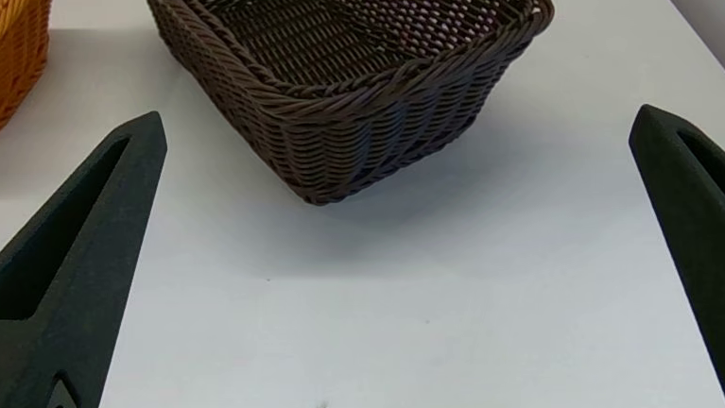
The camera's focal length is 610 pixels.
Straight-line distance, point column 676, row 99 to point column 24, row 9 (centimeters)? Answer in a sentence.
Answer: They're about 46.4 cm apart.
Which one is closer up, point column 335, row 245 or point column 676, row 99? Answer in a sentence.
Answer: Point column 335, row 245 sits closer.
Find the distance between point column 463, row 95 and the camera. Give it in centimeters. Answer in a sentence.
Answer: I'd estimate 36.9 cm.
Depth estimate for point column 24, row 9, please. Give it in centimeters. Tell me briefly.
Answer: 39.2 cm.
Does point column 193, row 185 appear closer to the camera than point column 590, row 366 in this picture? Answer yes or no.
Answer: No
